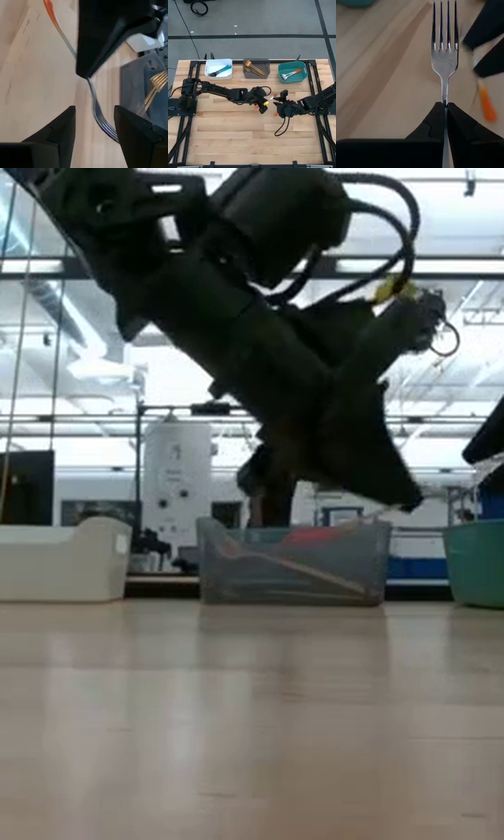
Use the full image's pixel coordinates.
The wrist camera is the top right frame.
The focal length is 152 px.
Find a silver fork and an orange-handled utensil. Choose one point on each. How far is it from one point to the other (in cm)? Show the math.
Silver fork: at (445, 61), depth ≈ 12.0 cm
Orange-handled utensil: at (487, 103), depth ≈ 21.0 cm
Difference across the image ≈ 7.9 cm
Depth difference = 21.0 - 12.0 = 9.0 cm
Straight-line distance = √(difference across the image² + depth difference²) = √(7.9² + 9.0²) = 12.0 cm
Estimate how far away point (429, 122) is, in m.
0.073
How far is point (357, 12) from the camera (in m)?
0.225
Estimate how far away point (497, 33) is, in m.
0.094
